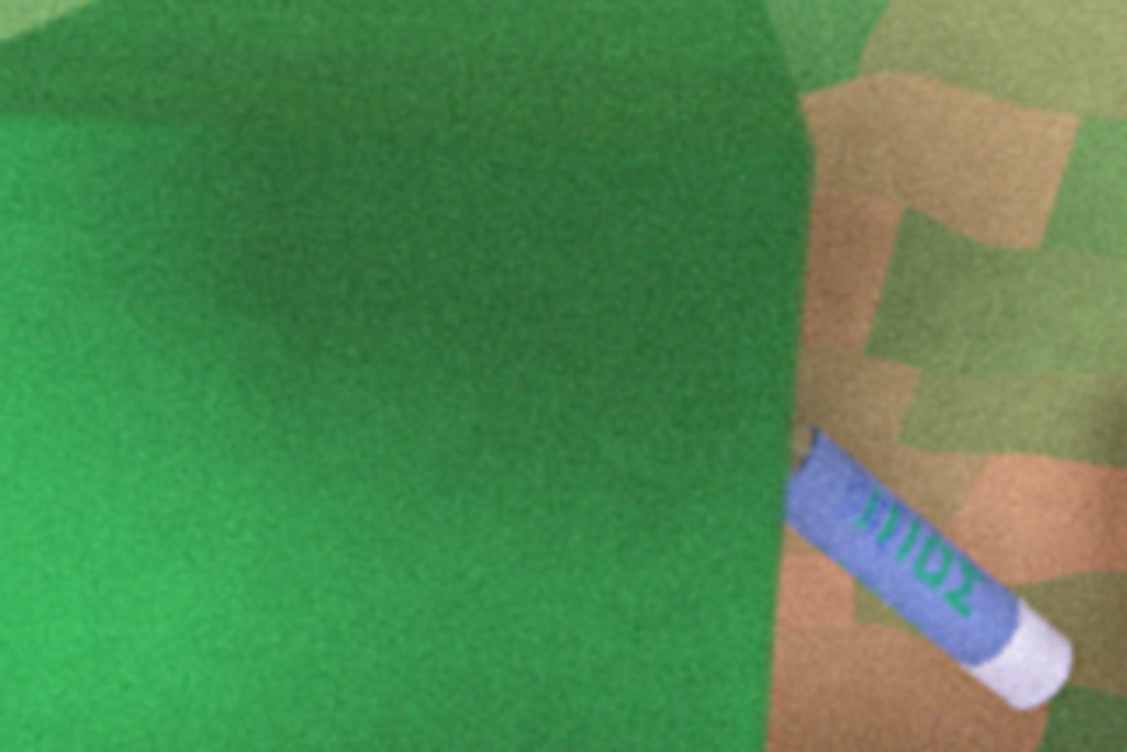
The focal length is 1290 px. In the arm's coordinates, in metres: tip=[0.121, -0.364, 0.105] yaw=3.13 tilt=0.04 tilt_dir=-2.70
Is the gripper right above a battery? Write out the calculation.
Battery: at (922, 571)
Going straight down, the gripper lands at: (631, 340)
Gap right in the image ≈ 0.032 m
Gap up in the image ≈ -0.025 m
Image right, in the arm's axes = (cos(yaw), sin(yaw)) = (cos(3.13), sin(3.13)) = (-1.000, 0.012)
Image up, in the arm's axes = (-sin(yaw), cos(yaw)) = (-0.012, -1.000)
Move = gap right * image right + gap up * image up = 0.032 * (-1.000, 0.012) + (-0.025) * (-0.012, -1.000) = (-0.032, 0.025) m
New position = tip + move = (0.121, -0.364) + (-0.032, 0.025) = (0.089, -0.339) m
Distance to move = sqrt((-0.032)^2 + 0.025^2) = 0.041 m
Lined up (within 0.02 m)? 0.041 >= 0.02, so no
